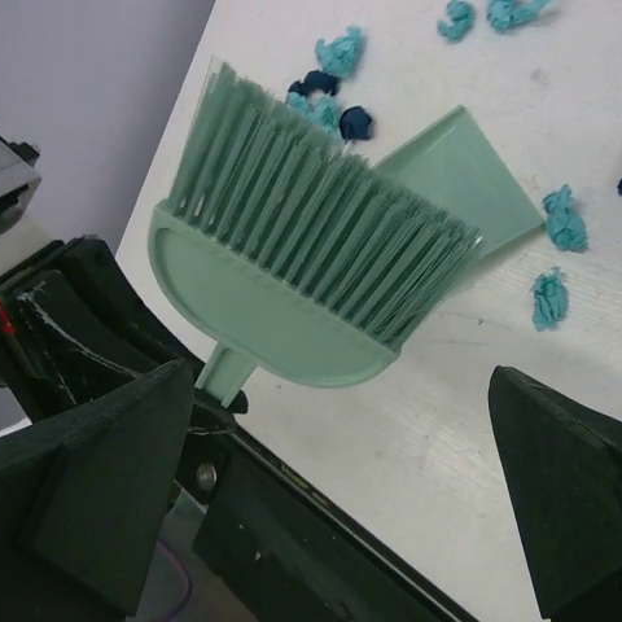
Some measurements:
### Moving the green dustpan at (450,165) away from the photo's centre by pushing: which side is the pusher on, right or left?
left

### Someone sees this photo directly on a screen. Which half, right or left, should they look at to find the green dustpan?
right

